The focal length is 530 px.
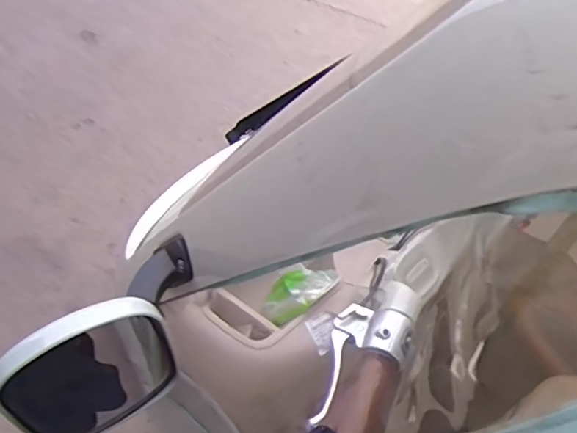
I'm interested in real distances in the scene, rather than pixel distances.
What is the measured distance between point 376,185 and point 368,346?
375 mm

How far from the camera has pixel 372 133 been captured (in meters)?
0.26

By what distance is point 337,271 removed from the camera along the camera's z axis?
0.77m

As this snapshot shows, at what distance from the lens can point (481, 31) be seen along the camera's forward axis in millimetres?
193

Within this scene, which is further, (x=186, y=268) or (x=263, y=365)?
(x=263, y=365)

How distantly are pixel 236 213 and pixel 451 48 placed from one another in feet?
0.79

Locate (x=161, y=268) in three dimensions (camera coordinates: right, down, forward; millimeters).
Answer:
(-121, 50, 505)

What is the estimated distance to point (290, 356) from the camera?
0.71 m

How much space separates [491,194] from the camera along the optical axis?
0.20 metres

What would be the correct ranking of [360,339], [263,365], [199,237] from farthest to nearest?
1. [263,365]
2. [360,339]
3. [199,237]

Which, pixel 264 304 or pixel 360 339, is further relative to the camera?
pixel 264 304

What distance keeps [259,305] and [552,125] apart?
64.3 cm

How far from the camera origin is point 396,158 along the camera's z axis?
9.69 inches

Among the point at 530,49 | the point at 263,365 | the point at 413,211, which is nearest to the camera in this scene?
the point at 530,49

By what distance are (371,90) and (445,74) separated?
49mm

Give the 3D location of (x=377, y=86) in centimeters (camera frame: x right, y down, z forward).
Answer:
(4.2, -6.1, 24.8)

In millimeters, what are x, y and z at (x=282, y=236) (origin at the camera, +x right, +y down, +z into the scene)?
(-4, 14, 363)

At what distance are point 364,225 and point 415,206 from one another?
0.04 meters

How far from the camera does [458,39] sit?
0.20 m

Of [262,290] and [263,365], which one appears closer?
[263,365]

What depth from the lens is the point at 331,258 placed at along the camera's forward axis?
2.503 feet

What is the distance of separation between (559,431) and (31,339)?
0.28 meters

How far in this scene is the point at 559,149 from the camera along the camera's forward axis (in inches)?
7.09
